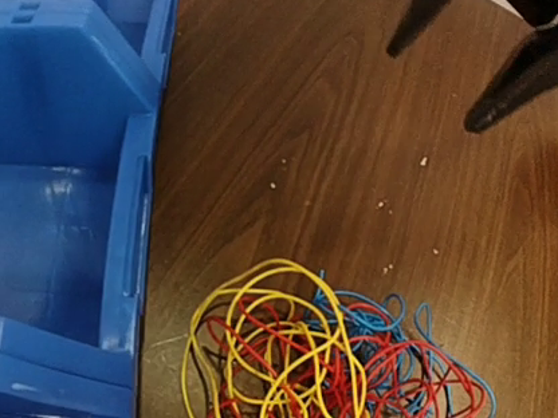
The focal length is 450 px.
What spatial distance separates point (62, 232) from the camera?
240mm

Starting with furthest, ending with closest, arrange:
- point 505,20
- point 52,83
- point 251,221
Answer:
point 505,20 > point 251,221 > point 52,83

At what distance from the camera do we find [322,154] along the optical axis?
0.315m

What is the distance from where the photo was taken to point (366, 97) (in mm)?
357

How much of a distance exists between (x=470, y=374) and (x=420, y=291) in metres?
0.063

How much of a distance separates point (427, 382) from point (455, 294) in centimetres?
6.8

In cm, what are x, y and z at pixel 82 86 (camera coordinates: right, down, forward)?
(-9.9, -6.2, 20.8)

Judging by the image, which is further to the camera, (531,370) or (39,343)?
(531,370)

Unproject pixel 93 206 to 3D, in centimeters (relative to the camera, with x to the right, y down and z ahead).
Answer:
(-11.0, -0.1, 25.3)

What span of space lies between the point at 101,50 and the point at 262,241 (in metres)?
0.143

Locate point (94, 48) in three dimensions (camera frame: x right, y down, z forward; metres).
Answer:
(-0.085, -0.075, 0.189)

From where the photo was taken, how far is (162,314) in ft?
0.768

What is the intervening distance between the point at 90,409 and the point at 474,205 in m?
0.295

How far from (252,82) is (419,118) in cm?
14.0

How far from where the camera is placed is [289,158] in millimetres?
307

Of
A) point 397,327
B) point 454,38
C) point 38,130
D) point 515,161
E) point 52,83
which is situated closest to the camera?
point 52,83

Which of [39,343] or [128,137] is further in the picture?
[128,137]

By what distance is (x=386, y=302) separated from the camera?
0.267m

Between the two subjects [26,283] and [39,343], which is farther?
[26,283]

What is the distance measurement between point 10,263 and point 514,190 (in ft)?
1.222

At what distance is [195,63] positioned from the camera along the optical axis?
0.335 meters

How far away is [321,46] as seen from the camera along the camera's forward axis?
1.245 feet

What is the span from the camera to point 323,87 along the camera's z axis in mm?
352
